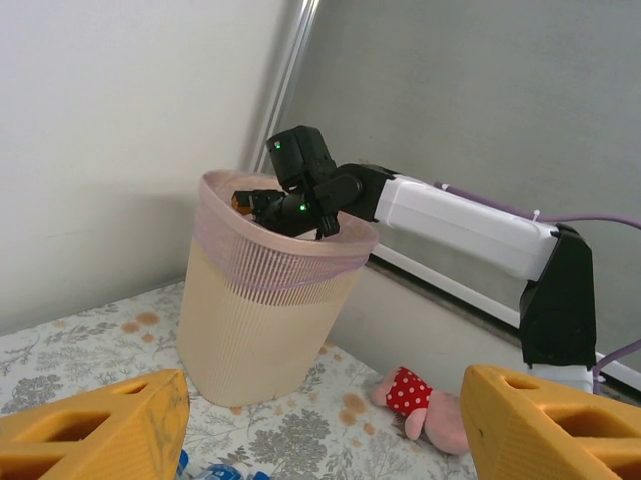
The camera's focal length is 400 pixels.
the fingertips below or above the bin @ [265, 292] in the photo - below
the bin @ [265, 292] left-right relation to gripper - left
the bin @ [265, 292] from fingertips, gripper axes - 7.1 cm left / 20.6 cm down / 35.9 cm forward
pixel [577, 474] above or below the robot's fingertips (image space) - below
